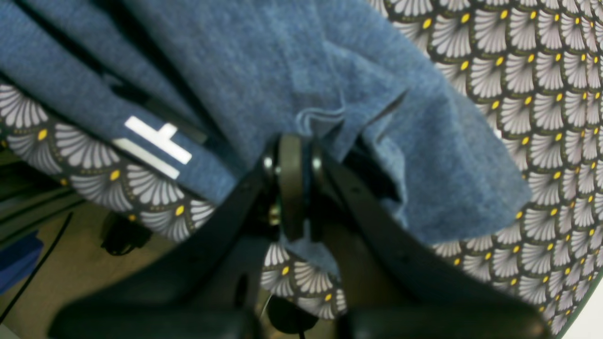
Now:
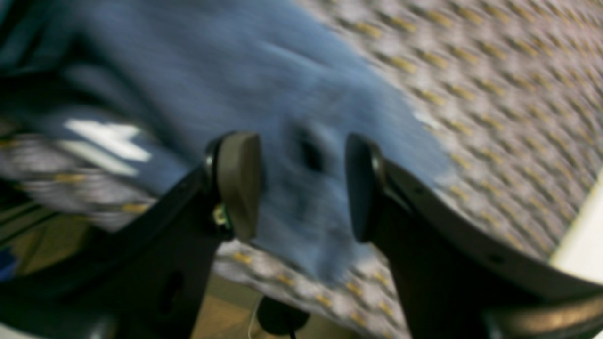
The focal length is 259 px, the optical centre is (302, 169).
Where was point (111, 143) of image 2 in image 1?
[155, 141]
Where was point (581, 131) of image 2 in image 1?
out of view
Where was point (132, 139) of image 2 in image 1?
[176, 138]
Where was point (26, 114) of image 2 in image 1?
[72, 107]
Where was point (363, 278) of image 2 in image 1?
hidden
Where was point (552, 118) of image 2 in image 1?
out of view
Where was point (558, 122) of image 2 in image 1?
out of view
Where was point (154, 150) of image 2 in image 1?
[198, 151]
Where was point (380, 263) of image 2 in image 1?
hidden
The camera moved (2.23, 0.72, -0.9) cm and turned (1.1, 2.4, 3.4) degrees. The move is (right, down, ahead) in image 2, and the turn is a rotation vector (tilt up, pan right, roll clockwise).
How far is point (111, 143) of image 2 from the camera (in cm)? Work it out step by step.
In image 1: (155, 141)
Lens distortion: small
With the camera's turn undone = (155, 141) rotated by (-1.1, -2.4, -3.4) degrees = (139, 155)
Parallax in x = 139 - 111 = 28 px
Pixels from centre = 139 - 302 = -163 px
Depth = (focal length * move right - pixels from centre * move ahead) / parallax = (259 * 2.23 - (-163) * (-0.9)) / 28 = (577.57 - 146.7) / 28 = 430.87 / 28 = 15.4 cm
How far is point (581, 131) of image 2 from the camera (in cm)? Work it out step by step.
In image 1: out of view, so can't triangulate
Depth by eye ≈ 23.5 cm
